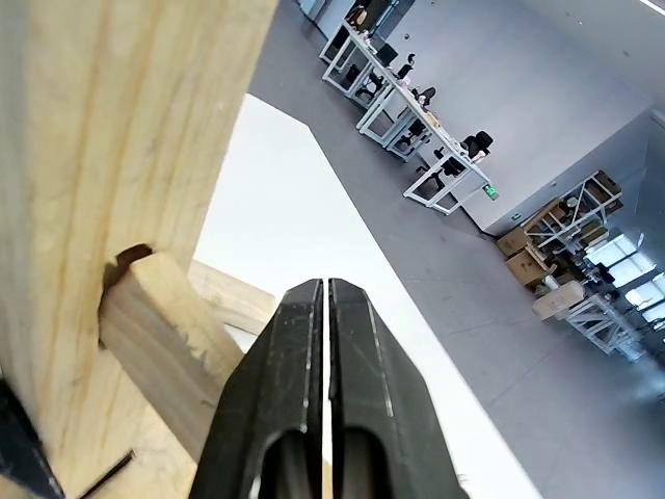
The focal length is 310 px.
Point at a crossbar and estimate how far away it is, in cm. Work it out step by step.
Position in the image: (167, 344)
Opposite edges: (134, 382), (218, 317)
Apparent size = sqrt((218 - 134)**2 + (382 - 317)**2) = 106 px
Physical size ~ 2.8 cm
Distance = focal length * physical size / apparent size = 310 * 2.8 / 106 = 8.2 cm
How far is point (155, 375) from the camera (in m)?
0.081
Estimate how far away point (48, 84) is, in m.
0.058
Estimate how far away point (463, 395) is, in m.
0.410
